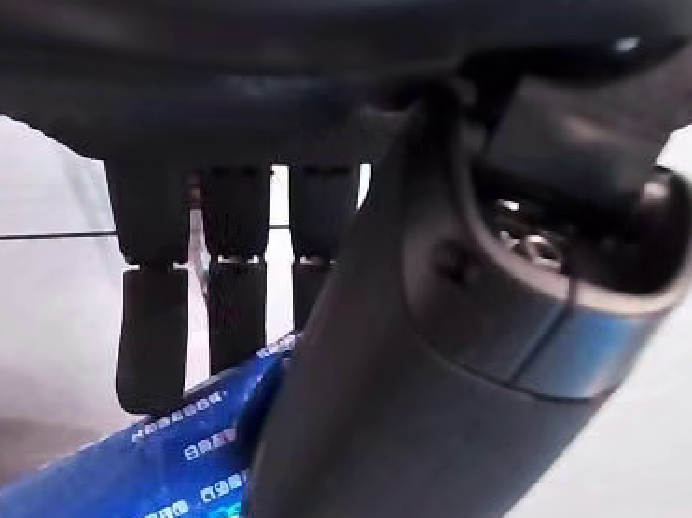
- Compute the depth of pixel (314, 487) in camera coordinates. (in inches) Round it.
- 3 inches from the camera.
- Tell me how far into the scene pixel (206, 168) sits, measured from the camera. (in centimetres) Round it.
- I'd say 12 centimetres.
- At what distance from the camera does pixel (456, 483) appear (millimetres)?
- Roughly 63 millimetres from the viewpoint.
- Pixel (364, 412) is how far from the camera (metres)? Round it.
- Looks like 0.06 metres.
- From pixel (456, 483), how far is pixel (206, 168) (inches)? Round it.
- 3 inches
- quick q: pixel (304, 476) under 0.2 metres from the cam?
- yes
